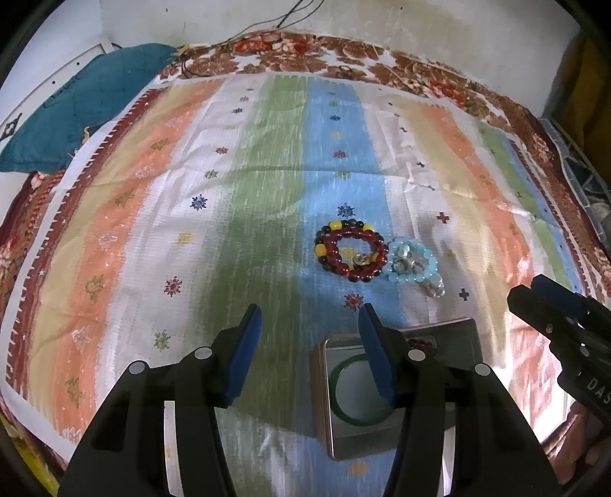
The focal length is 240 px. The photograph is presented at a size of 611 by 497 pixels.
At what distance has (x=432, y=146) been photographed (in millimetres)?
394

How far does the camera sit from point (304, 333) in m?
0.21

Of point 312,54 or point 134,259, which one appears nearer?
point 134,259

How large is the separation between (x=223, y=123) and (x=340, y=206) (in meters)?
0.27

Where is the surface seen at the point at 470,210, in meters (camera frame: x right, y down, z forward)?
(0.264, -0.069, 0.315)

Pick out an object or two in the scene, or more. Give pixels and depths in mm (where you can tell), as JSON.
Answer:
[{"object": "pale blue bracelet", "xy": [414, 264]}, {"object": "teal cushion", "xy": [76, 111]}, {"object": "striped cloth", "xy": [267, 184], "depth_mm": 302}, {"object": "open metal tin", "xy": [325, 401], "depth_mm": 129}, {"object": "bed", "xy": [420, 73], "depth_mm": 572}, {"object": "red bead bracelet", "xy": [349, 250]}]

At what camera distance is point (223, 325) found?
0.20 meters

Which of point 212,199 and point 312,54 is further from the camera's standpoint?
point 312,54

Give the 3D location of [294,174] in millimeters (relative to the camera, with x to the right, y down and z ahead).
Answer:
(-21, -107, 313)

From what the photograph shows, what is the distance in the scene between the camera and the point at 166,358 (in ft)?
0.58

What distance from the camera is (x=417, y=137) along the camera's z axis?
0.40 meters

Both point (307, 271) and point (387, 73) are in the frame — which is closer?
point (307, 271)

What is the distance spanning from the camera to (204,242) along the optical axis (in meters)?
0.25

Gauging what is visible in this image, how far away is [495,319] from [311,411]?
0.26m

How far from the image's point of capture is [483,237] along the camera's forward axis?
11.56 inches

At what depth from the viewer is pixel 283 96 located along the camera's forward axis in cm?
42.7

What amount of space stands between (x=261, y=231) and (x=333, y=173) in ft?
0.44

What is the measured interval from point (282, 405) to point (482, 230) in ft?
1.20
